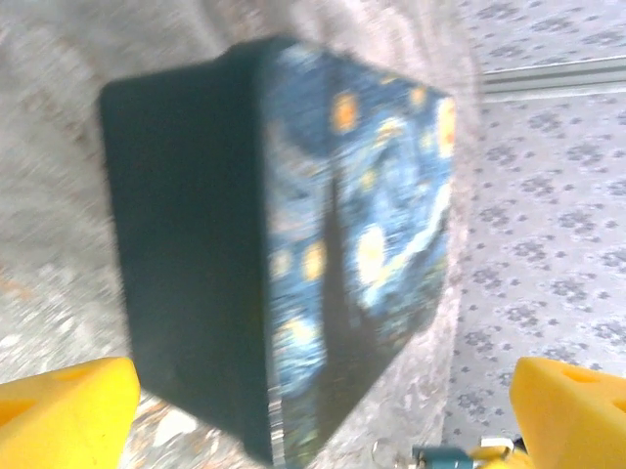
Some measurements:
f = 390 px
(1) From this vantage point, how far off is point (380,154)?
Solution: 0.145 m.
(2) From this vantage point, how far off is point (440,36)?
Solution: 0.435 m.
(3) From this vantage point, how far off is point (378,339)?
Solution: 0.162 m.
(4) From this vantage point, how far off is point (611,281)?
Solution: 0.612 m.
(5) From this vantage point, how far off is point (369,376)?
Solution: 0.158 m.
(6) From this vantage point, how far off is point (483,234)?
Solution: 0.719 m.
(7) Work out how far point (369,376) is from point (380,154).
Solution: 0.090 m.
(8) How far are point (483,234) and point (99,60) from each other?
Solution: 0.708 m.
